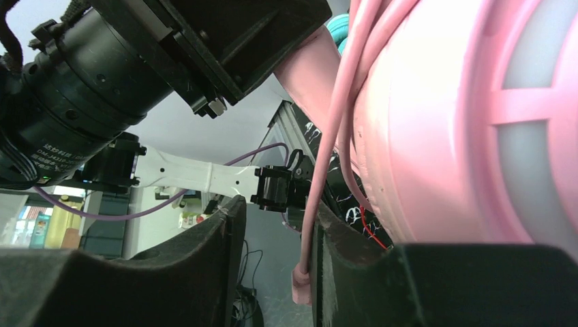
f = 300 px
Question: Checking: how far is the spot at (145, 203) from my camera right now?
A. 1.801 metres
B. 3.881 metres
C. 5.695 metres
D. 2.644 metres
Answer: D. 2.644 metres

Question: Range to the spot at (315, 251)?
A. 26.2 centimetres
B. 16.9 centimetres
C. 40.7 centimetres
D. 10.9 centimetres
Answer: D. 10.9 centimetres

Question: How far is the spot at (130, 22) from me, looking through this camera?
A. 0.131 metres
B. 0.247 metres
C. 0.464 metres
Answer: A. 0.131 metres

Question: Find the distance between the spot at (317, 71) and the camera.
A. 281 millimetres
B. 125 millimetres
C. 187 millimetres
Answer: C. 187 millimetres

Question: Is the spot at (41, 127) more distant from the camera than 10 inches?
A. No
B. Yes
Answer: A. No

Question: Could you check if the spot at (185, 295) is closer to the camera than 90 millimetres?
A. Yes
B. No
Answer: A. Yes

